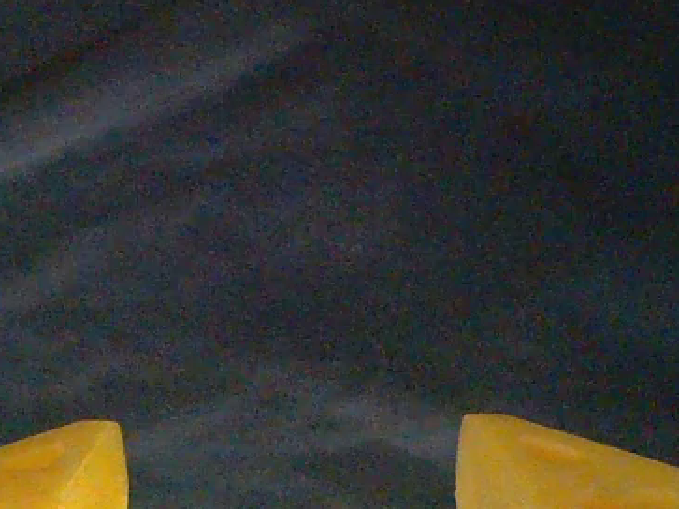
1. What do the fingertips have to move, sideways, up/down and forward/back, to reach the black t-shirt @ x=275, y=101? Give it in mm.
left by 2, up by 14, forward by 90
